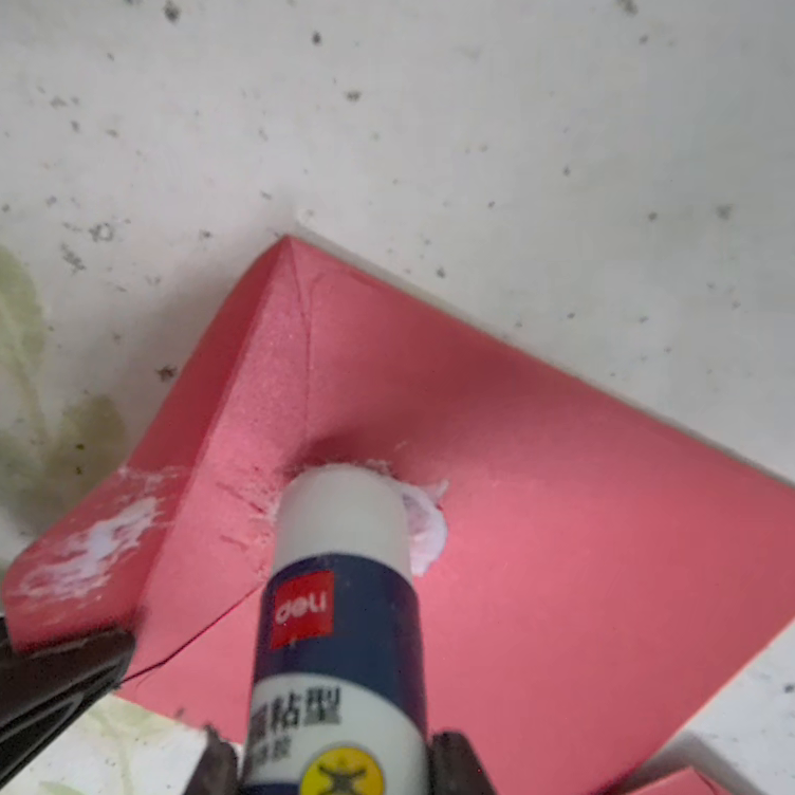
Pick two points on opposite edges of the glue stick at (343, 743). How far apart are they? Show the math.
Real size ≈ 2.2 cm
Edges: (246, 743), (425, 743)
Size in the image = 425 - 246 = 179 px
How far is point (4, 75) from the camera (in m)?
0.110
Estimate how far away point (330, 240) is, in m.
0.113
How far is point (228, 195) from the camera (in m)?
0.112
